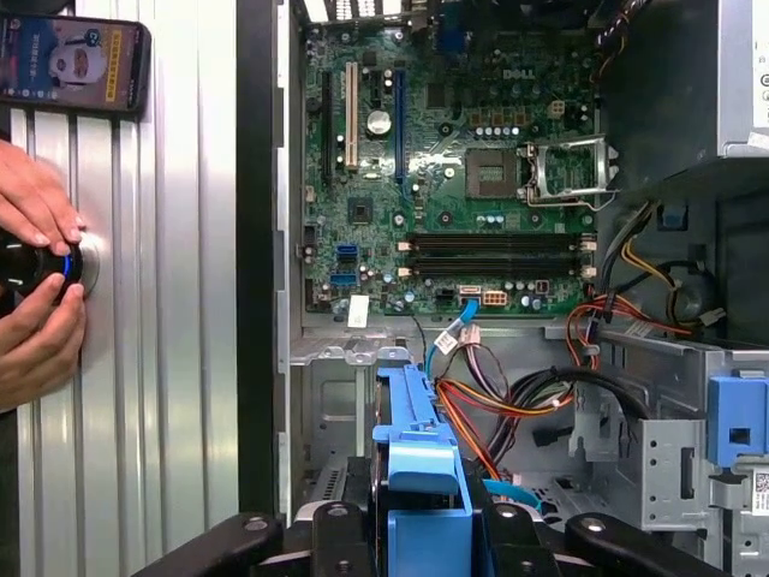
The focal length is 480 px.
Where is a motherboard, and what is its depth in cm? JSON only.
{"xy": [428, 219], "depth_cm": 40.1}
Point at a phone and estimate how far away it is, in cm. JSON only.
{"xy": [81, 65], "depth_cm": 41.4}
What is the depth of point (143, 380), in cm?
43.0
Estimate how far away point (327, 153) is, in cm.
40.0
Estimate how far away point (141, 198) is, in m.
0.428
